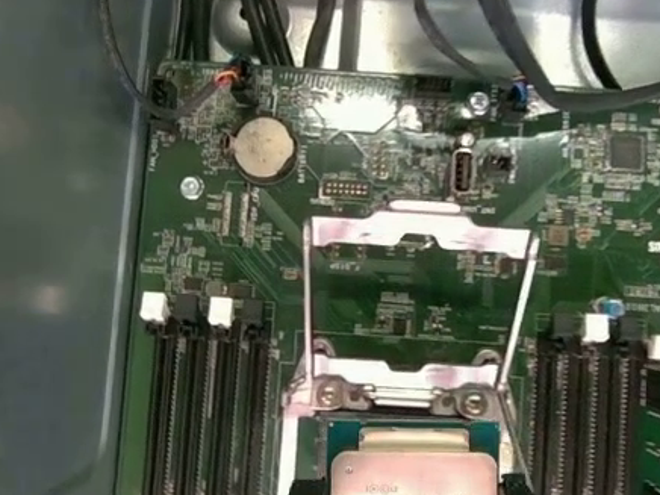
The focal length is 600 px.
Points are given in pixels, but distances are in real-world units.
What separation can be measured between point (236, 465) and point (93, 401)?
0.05 metres

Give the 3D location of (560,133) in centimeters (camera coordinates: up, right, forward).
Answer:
(3.9, 7.9, 20.1)

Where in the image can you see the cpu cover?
[418, 221]

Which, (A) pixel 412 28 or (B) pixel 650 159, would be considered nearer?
(B) pixel 650 159

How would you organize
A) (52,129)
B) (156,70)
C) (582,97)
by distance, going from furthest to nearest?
(156,70)
(582,97)
(52,129)

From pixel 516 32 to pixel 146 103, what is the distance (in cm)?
11.0

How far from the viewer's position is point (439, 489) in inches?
5.79

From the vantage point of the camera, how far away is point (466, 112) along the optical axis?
0.20 meters

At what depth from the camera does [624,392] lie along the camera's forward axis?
18.8 cm

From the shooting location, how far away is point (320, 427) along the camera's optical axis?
0.19 meters

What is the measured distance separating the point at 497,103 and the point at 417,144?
0.03 m

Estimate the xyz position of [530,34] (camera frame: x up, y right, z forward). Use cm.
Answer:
(7.9, 7.5, 21.9)

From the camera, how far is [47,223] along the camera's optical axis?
0.507 feet

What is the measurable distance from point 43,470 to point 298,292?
8.7 cm

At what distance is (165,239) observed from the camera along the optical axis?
20.5 cm

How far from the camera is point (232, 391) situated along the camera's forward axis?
0.644 feet

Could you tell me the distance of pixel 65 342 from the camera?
0.17 meters

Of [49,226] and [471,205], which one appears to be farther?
[471,205]
